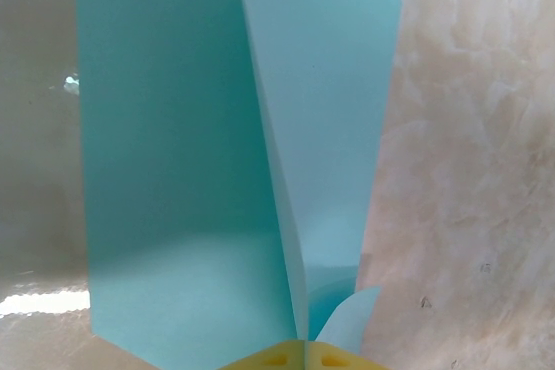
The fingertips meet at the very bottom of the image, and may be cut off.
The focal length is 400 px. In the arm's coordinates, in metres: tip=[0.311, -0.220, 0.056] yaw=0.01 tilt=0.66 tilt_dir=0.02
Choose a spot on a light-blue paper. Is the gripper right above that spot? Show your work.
Light-blue paper: pixel (189, 174)
Spot straight below the gripper: (226, 284)
Offset right in the image ≈ -0.007 m
Offset up in the image ≈ 0.037 m
Image right, in the arm's axes = (cos(yaw), sin(yaw)) = (cos(0.01), sin(0.01)) = (1.000, 0.010)
Image up, in the arm's axes = (-sin(yaw), cos(yaw)) = (-0.010, 1.000)
Move = offset right · image right + offset up · image up = -0.007 · (1.000, 0.010) + 0.037 · (-0.010, 1.000) = (-0.007, 0.037) m
New position = tip + move = (0.311, -0.220) + (-0.007, 0.037) = (0.304, -0.183) m
Distance to move = √((-0.007)² + 0.037²) = 0.038 m
Lined up (within 0.02 m)? 0.038 ≥ 0.02, so no
